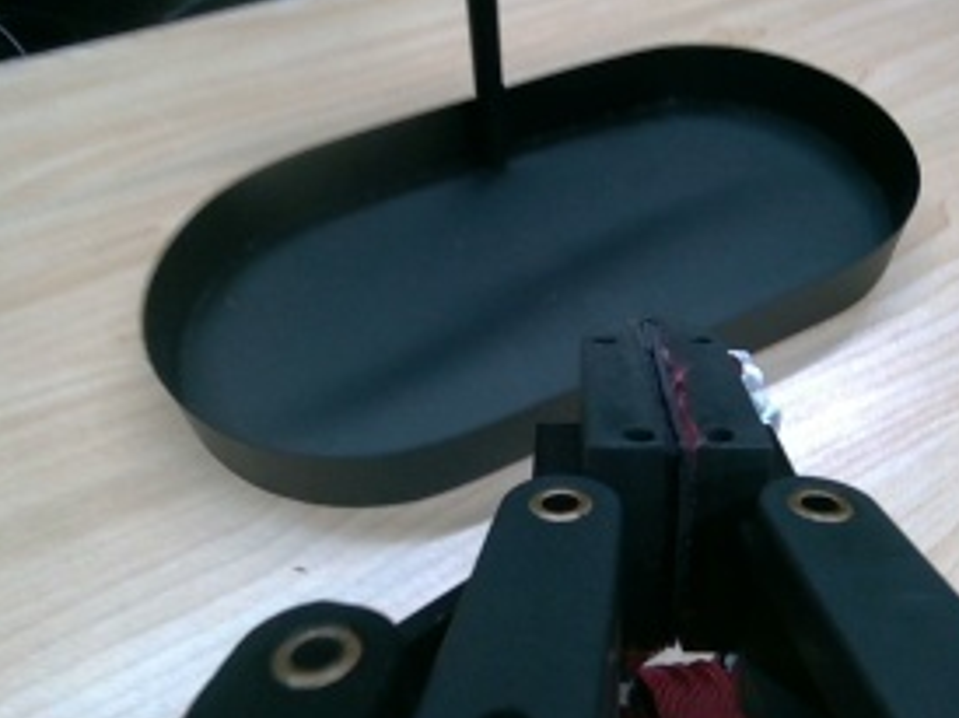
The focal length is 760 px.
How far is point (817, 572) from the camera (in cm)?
6.2
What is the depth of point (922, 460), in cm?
24.7
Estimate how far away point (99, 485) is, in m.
0.24
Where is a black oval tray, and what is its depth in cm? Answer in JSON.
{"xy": [383, 288], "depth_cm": 29.3}
